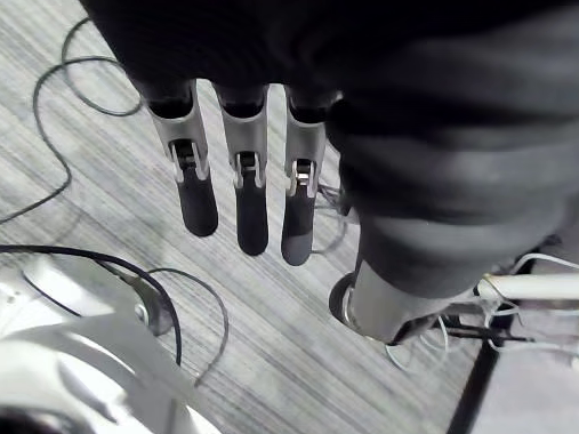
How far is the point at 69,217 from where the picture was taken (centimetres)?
53.8 cm or so.
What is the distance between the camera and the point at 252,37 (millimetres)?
Roughly 66 mm.
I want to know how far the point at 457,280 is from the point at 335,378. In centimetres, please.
Around 67.6 cm, point to point.
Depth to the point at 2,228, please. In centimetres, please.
It's roughly 50.3 cm from the lens.
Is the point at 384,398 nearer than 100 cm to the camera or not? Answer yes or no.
Yes.
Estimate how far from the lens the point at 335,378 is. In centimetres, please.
I'd say 67.6 cm.
